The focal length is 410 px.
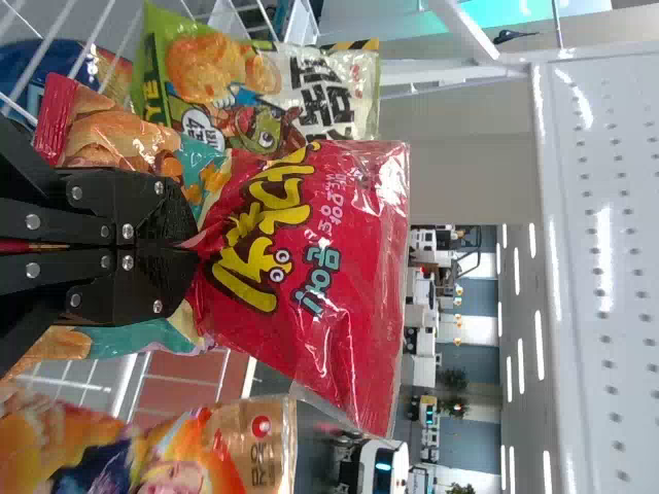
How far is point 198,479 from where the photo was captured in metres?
0.239

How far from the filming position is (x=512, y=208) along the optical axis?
6.731 ft

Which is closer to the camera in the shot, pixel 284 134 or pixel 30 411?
pixel 30 411

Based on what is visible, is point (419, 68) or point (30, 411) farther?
point (419, 68)

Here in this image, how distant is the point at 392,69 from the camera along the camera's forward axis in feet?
1.388

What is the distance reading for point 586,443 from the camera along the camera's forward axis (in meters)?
0.250

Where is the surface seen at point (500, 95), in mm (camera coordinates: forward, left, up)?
(1628, -673, 606)

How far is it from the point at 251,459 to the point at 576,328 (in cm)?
23.5

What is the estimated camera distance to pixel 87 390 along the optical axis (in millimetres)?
321

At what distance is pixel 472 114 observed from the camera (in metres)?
1.690

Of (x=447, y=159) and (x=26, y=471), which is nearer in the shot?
(x=26, y=471)

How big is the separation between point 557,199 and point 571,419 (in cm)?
16.4

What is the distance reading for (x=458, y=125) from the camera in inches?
67.80

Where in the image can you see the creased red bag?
[330, 247]

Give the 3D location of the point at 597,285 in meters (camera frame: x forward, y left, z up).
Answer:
(0.286, -0.187, -0.029)

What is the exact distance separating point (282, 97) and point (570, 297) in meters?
0.284

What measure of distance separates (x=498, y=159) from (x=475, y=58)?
60.23 inches

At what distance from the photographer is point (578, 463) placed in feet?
0.808
